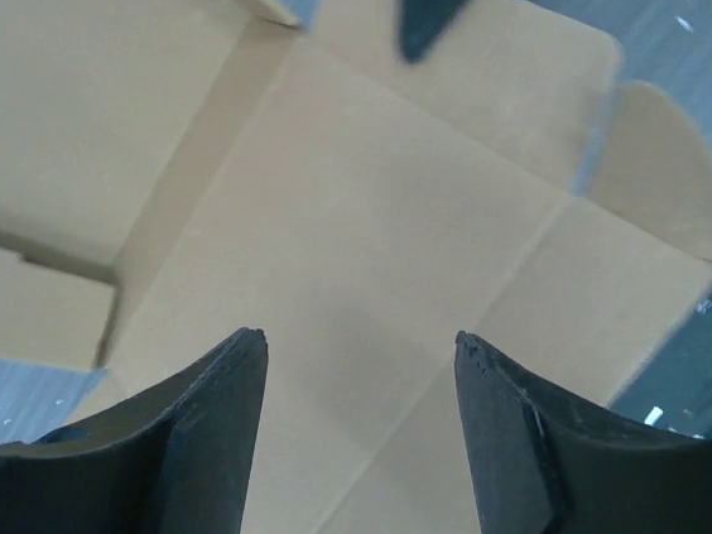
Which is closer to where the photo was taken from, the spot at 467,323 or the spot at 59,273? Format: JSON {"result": "spot at 467,323"}
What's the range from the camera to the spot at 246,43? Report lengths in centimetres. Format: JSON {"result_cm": 31.2}
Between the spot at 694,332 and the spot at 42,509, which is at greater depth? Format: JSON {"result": "spot at 694,332"}
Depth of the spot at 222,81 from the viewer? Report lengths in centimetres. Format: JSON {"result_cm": 31.9}
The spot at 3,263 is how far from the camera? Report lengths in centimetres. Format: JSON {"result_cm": 30.1}
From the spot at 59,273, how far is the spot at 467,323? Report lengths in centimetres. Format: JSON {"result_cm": 26.0}
